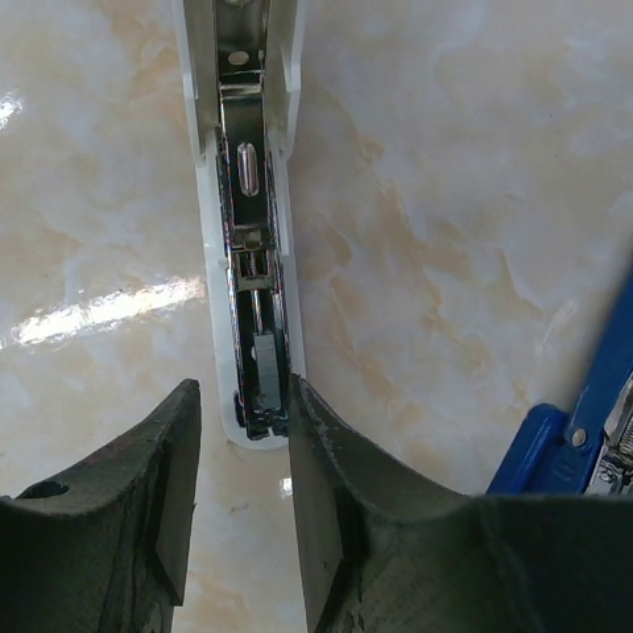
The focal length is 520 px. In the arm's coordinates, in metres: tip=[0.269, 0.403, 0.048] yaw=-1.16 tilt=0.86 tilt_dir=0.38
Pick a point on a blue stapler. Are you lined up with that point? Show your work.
Blue stapler: at (603, 449)
Going straight down, the gripper lands at: (245, 389)
Offset right in the image ≈ 0.111 m
Offset up in the image ≈ -0.019 m
Image right, in the arm's axes = (cos(yaw), sin(yaw)) = (cos(-1.16), sin(-1.16)) = (0.399, -0.917)
Image up, in the arm's axes = (-sin(yaw), cos(yaw)) = (0.917, 0.399)
Move = offset right × image right + offset up × image up = 0.111 × (0.399, -0.917) + (-0.019) × (0.917, 0.399) = (0.027, -0.109) m
Target = tip + move = (0.269, 0.403) + (0.027, -0.109) = (0.296, 0.294) m
Distance to move = √(0.027² + (-0.109)²) = 0.112 m
Lined up (within 0.02 m)? 0.112 ≥ 0.02, so no
